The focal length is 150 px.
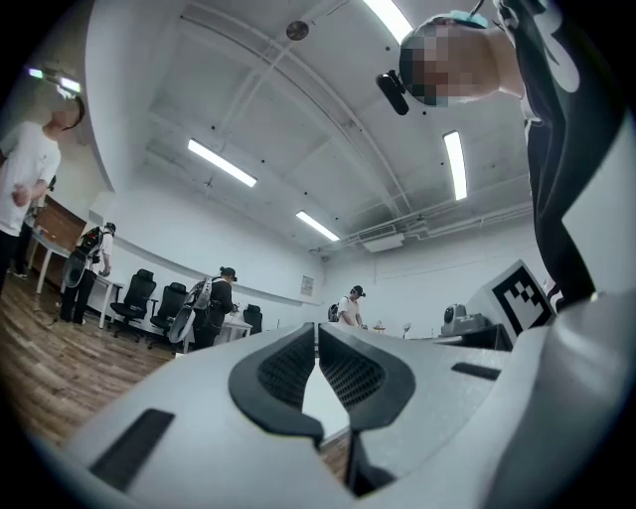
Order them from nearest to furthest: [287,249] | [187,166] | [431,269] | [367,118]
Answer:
1. [367,118]
2. [187,166]
3. [431,269]
4. [287,249]

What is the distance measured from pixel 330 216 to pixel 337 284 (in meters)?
1.994

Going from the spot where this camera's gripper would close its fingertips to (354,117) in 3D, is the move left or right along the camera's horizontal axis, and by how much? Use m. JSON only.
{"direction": "right", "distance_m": 0.473}

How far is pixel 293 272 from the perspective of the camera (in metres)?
4.022

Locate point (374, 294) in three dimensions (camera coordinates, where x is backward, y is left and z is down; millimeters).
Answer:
(-3449, -1384, 1034)

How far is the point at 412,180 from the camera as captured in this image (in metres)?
2.362

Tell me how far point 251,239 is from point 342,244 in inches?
91.24

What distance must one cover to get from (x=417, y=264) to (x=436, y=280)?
0.547 m

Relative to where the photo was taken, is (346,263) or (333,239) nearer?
(333,239)

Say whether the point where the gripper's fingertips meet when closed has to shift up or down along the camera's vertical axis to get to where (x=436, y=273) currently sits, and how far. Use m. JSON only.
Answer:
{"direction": "down", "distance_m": 0.403}

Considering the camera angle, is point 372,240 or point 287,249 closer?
point 372,240

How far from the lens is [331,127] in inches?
66.49

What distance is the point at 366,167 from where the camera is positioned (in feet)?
7.159

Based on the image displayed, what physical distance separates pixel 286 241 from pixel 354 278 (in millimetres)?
2121

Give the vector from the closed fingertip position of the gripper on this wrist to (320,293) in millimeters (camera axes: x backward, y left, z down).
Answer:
(-4454, -92, 1237)

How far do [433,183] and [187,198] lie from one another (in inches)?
192.73

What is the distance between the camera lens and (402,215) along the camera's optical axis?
3.121 meters

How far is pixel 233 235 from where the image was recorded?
303.5 centimetres

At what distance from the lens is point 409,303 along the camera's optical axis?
2840 mm

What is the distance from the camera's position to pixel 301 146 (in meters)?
2.075

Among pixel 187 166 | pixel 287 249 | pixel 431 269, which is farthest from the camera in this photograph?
pixel 287 249

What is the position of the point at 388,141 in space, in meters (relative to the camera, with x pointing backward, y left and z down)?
(-1.845, -1.072, -1.680)

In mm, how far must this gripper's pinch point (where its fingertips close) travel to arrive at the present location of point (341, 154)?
2633

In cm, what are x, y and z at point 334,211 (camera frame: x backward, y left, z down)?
(-335.3, -39.2, -94.3)

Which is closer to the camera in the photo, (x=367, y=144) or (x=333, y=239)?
(x=367, y=144)

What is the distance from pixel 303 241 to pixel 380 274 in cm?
225.0

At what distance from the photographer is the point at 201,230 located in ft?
8.419
